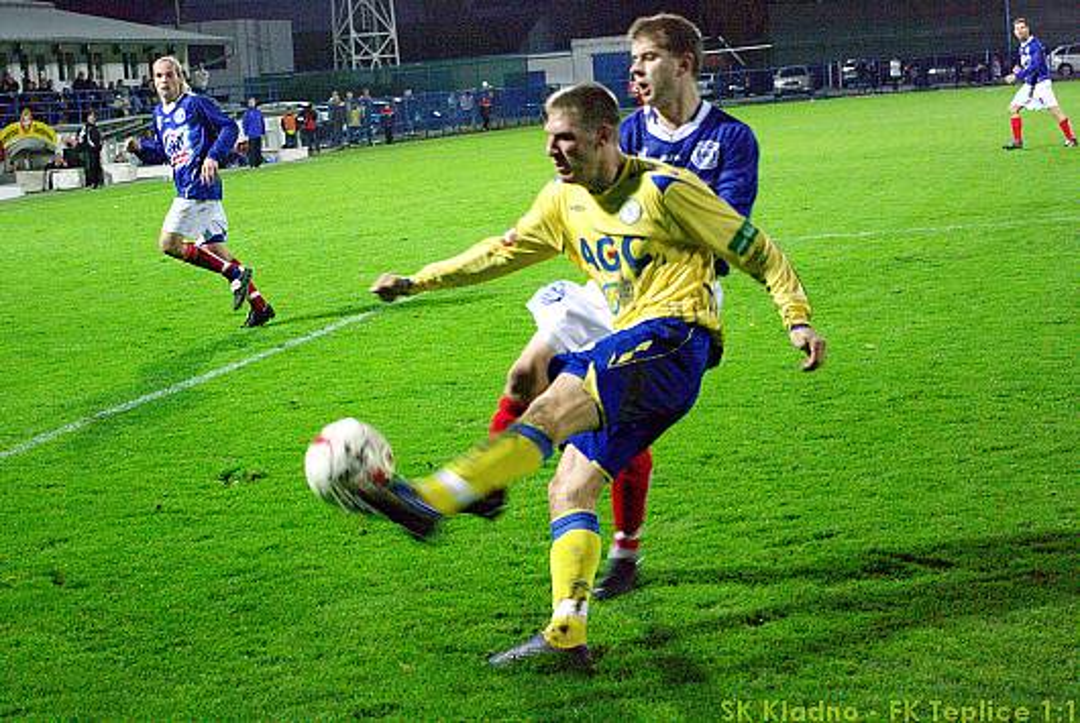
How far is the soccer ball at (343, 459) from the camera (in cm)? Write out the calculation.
Edges: (349, 417), (349, 510)
True size ≈ 25.8 cm
Size in pixels = 510 - 417 = 93 px
Focal length ≈ 1550 px
Distance = focal length · true size / size in pixels = 1550 · 25.8 / 93 = 430.0 cm
